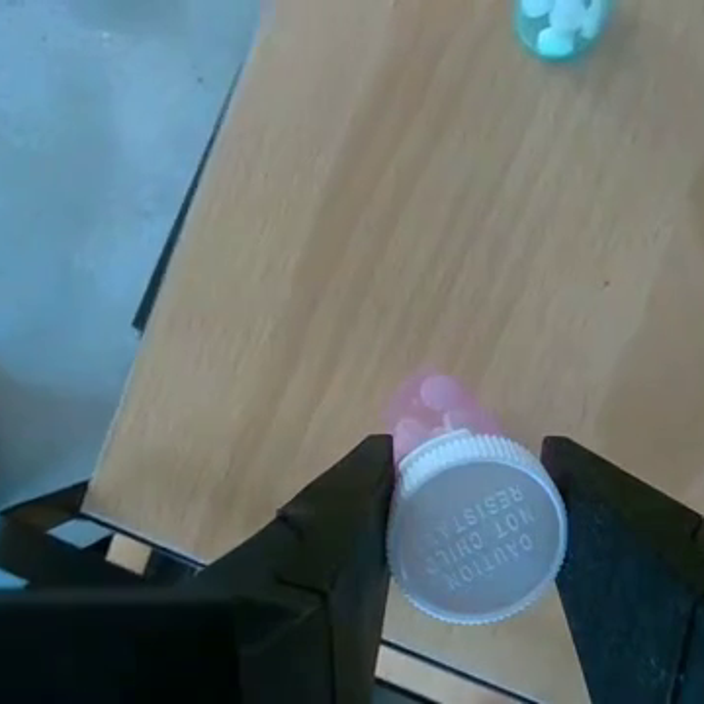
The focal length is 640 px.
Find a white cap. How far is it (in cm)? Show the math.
Position in the image: (480, 527)
Opposite edges: (462, 622), (494, 437)
Size in pixels = √((494 - 462)² + (622 - 437)²) = 188 px
Actual size ≈ 2.7 cm
Depth = focal length × actual size / size in pixels = 640 × 2.7 / 188 = 9.2 cm
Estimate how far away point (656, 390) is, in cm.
15.4
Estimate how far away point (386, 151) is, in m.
0.157
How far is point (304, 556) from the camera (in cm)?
6.4
